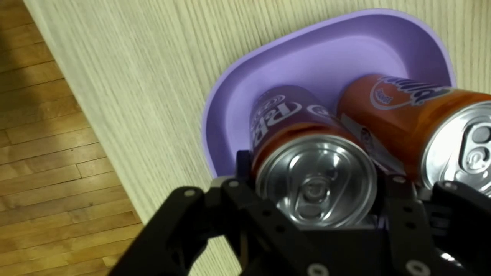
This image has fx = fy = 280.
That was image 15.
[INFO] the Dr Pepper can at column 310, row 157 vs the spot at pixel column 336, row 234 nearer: spot at pixel column 336, row 234
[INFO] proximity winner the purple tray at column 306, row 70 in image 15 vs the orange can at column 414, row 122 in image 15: orange can
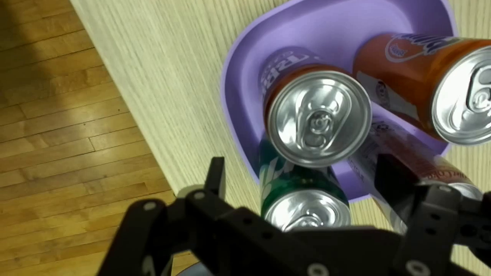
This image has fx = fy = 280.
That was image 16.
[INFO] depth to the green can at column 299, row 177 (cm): 17.5
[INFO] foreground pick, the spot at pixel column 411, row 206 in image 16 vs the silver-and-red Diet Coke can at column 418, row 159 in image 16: spot at pixel column 411, row 206 in image 16
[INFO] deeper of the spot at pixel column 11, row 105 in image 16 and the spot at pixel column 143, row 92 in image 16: spot at pixel column 11, row 105 in image 16
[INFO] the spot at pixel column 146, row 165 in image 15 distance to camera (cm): 24.2
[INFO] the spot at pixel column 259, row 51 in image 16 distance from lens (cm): 23.1
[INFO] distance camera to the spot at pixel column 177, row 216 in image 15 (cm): 10.2
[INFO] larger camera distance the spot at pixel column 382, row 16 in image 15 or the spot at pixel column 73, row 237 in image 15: spot at pixel column 73, row 237 in image 15
